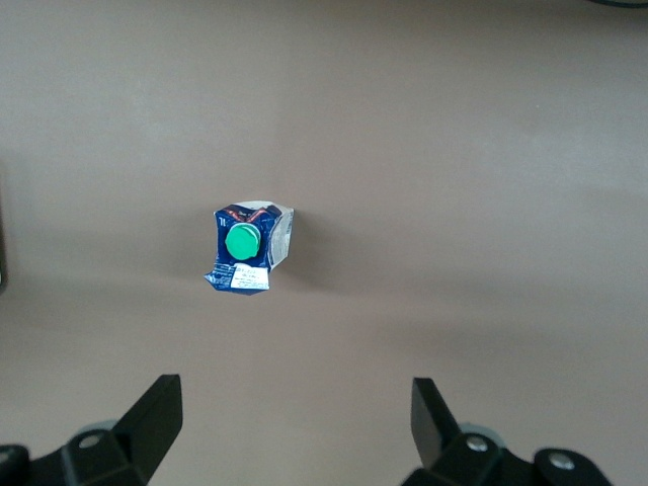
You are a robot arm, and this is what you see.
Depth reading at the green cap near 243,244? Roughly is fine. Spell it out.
Thirty-six centimetres
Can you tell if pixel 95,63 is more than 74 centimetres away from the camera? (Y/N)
N
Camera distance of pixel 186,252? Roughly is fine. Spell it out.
Fifty-seven centimetres
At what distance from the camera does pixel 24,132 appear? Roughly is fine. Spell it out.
Fifty-four centimetres
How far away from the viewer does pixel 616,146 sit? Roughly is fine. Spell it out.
Fifty-five centimetres
